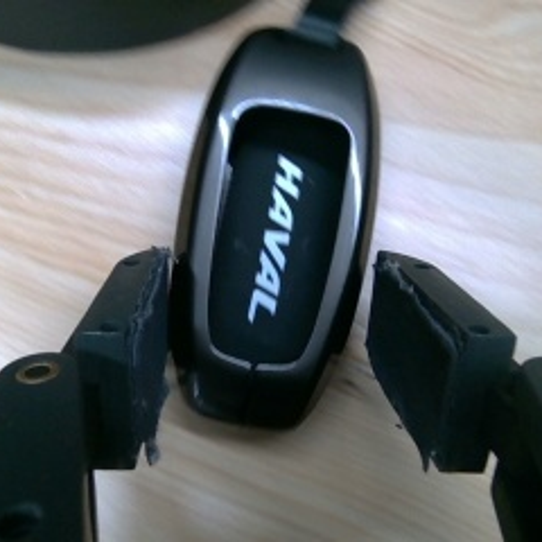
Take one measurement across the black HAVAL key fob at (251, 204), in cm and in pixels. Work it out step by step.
Actual span ≈ 3.5 cm
Edge pixels: (183, 194), (368, 223)
Apparent span = √((368 - 183)² + (223 - 194)²) = 187 px
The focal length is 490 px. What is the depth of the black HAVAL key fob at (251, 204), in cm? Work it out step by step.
Distance from the camera = focal length × actual span / apparent span = 490 × 3.5 / 187 = 9.2 cm
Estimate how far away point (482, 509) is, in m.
0.109
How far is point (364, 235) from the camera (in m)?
0.091
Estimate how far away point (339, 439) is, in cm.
11.1
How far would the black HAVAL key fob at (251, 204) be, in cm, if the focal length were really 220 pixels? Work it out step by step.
Distance from the camera = focal length × actual span / apparent span = 220 × 3.5 / 187 = 4.1 cm
